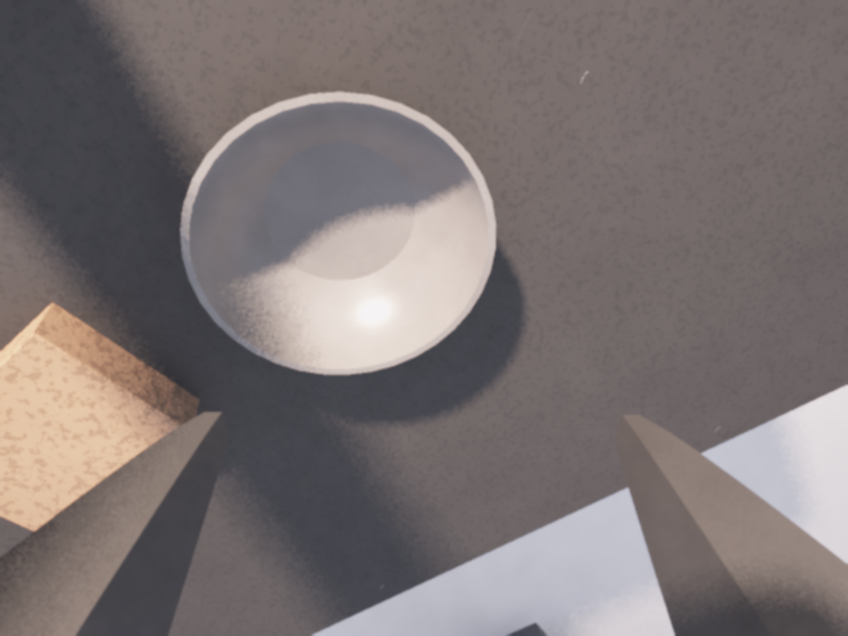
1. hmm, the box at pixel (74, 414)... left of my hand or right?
left
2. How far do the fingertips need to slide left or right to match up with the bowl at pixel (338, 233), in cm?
left 3.7
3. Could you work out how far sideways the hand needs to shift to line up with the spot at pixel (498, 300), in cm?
right 4.0
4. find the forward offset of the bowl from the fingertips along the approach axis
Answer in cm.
14.2
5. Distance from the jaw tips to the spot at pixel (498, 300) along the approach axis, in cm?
16.1
